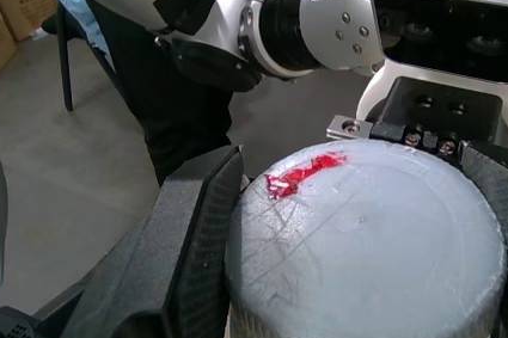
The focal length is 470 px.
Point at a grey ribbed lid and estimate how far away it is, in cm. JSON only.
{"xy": [366, 272], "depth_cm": 7.2}
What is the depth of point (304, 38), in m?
0.294
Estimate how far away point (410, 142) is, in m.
0.142
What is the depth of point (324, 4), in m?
0.269
